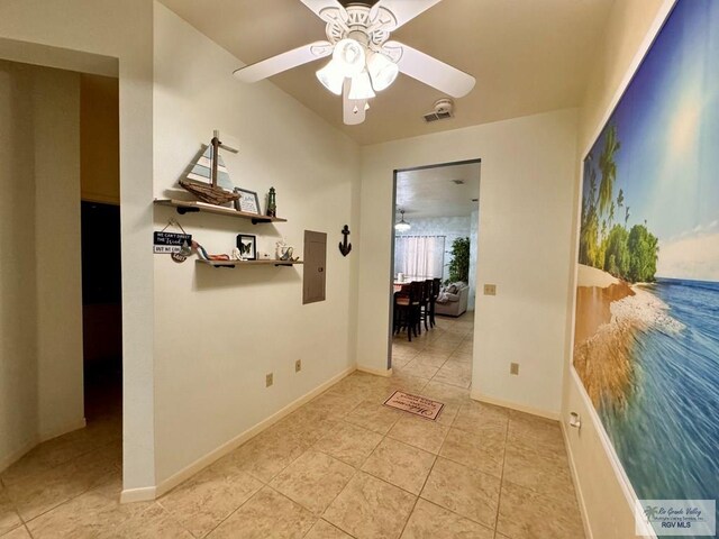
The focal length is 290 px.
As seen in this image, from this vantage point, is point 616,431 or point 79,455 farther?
point 79,455

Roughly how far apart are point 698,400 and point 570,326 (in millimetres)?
1831

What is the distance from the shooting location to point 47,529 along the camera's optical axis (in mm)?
1395

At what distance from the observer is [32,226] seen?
6.26 ft

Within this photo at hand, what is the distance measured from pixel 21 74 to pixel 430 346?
4858 mm

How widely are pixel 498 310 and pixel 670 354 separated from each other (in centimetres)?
202

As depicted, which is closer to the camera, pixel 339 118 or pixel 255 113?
pixel 255 113

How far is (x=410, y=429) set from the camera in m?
2.33

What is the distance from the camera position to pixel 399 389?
3025 millimetres

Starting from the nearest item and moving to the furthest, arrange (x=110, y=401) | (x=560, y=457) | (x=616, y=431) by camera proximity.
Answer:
(x=616, y=431) < (x=560, y=457) < (x=110, y=401)

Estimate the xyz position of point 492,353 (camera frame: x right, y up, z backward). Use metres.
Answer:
(1.28, -0.81, -2.77)

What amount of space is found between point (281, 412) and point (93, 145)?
3.19 meters

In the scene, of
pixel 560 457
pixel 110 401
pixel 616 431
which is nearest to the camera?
pixel 616 431

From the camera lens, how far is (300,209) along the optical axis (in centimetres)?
255

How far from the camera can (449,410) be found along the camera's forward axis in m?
2.63

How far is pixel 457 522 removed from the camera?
1510 millimetres

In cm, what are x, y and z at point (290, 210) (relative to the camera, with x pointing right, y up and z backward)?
(-59, 50, -244)

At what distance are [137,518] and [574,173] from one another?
145 inches

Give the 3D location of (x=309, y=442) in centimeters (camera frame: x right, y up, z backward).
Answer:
(-37, -129, -213)

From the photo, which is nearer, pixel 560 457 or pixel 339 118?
pixel 560 457

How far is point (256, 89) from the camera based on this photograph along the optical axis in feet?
6.83

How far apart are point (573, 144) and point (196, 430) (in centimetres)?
352

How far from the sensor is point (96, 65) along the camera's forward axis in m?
1.50
